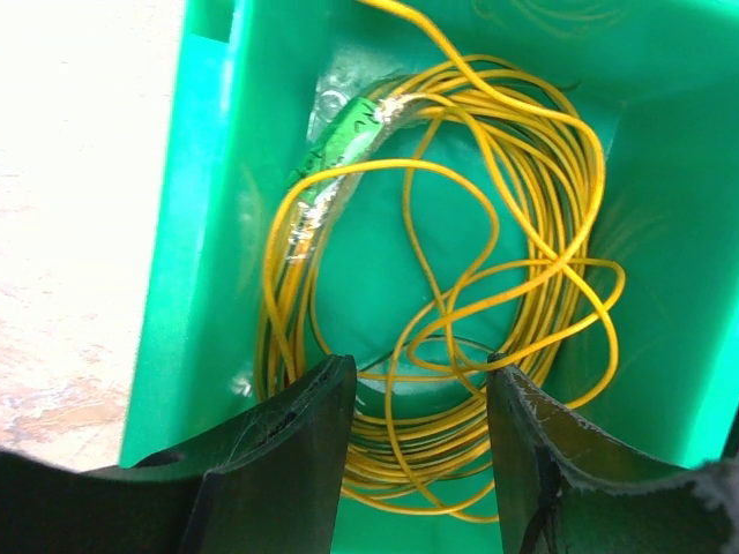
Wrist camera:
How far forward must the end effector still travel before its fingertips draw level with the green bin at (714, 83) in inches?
1.2 in
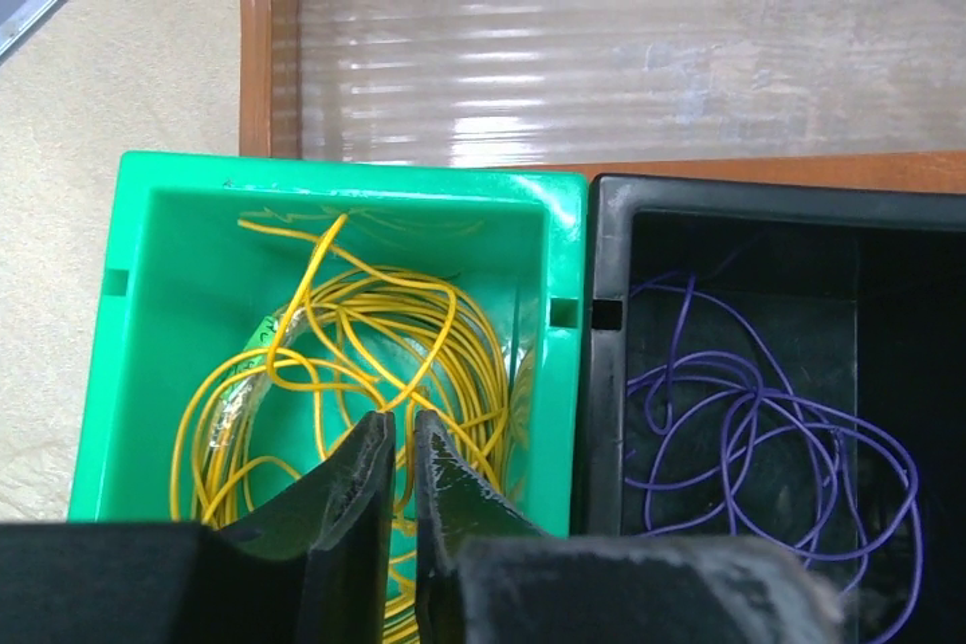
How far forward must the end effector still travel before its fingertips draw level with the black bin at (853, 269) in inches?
1.7 in
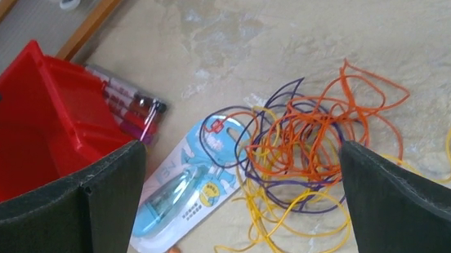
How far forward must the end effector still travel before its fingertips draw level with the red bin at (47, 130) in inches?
6.7 in
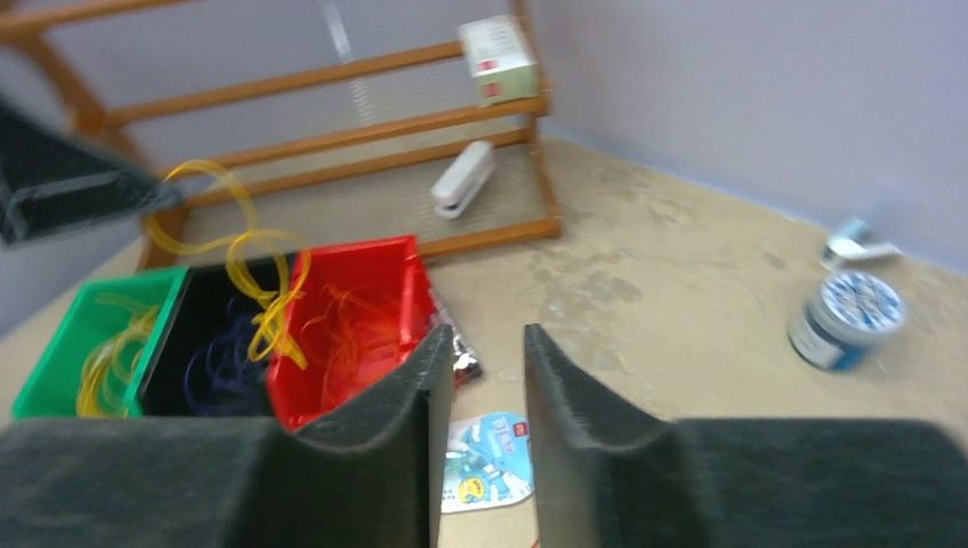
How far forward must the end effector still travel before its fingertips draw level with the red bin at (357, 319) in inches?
8.4 in
